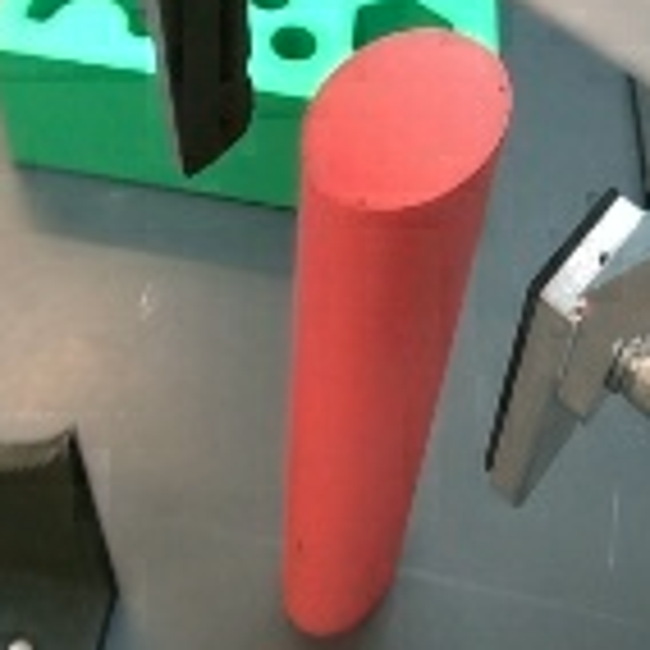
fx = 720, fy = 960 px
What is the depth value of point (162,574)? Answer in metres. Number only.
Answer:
0.256
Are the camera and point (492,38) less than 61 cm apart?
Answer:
Yes.
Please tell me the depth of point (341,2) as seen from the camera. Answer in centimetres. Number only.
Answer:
35.4
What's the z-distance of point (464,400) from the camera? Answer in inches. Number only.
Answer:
12.0
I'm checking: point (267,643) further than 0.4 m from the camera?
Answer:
No.
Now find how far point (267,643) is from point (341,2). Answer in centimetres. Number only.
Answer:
22.9
